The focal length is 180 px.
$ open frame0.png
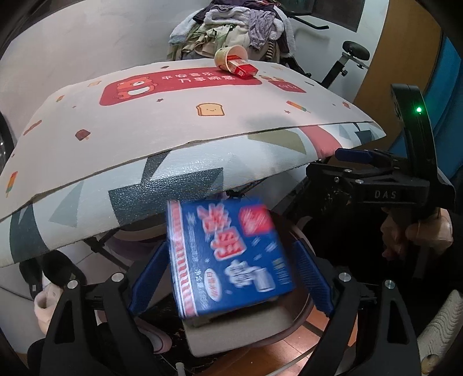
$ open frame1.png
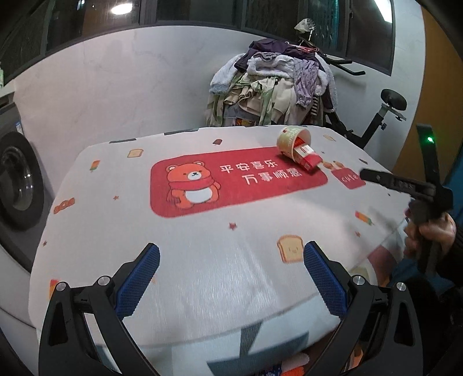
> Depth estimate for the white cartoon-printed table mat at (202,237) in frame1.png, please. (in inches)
Approx. 9.6 inches.
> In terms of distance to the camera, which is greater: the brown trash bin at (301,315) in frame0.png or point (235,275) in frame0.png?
The brown trash bin at (301,315) in frame0.png.
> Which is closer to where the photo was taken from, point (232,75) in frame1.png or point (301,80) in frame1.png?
Point (301,80) in frame1.png.
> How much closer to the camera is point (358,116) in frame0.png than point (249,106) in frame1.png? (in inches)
17.6 inches.
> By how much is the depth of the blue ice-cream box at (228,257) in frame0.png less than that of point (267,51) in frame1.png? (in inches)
29.6 inches.
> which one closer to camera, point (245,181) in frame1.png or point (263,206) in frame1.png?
Point (263,206) in frame1.png.
